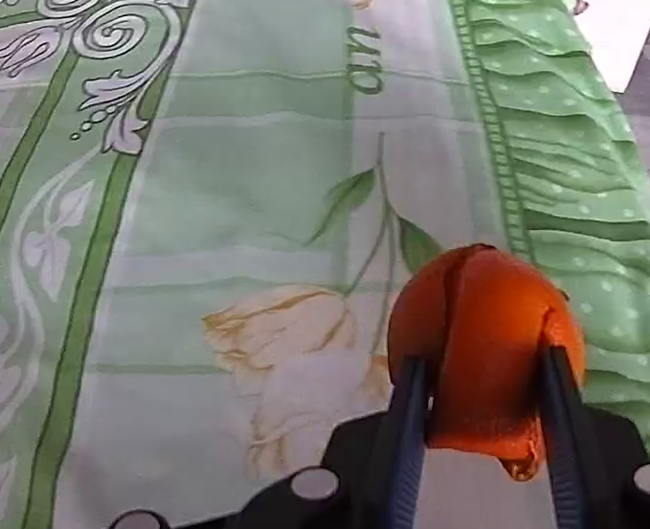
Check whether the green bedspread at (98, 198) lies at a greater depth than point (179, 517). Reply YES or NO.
YES

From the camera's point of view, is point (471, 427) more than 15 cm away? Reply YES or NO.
NO

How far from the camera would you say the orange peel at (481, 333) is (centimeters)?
That's 11.4 cm.

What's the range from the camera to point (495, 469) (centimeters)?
21.4 cm from the camera.

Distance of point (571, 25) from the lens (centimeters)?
39.8 cm.

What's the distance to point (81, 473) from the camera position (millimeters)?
227 mm.

